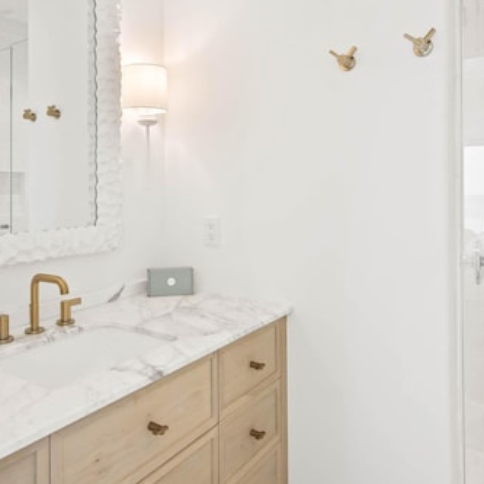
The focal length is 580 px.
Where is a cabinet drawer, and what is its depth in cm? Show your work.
Pixel: (249, 362)
Endpoints: (220, 401), (281, 326)
Apparent size = sqrt((281 - 220)^2 + (401 - 326)^2) = 97 px
Physical size: about 26.2 cm
Distance from the camera = focal length * physical size / apparent size = 580 * 26.2 / 97 = 156.7 cm
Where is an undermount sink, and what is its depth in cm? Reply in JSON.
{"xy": [77, 355], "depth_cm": 150.4}
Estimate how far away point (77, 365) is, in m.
1.496
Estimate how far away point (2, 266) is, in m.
1.534
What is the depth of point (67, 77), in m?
1.761
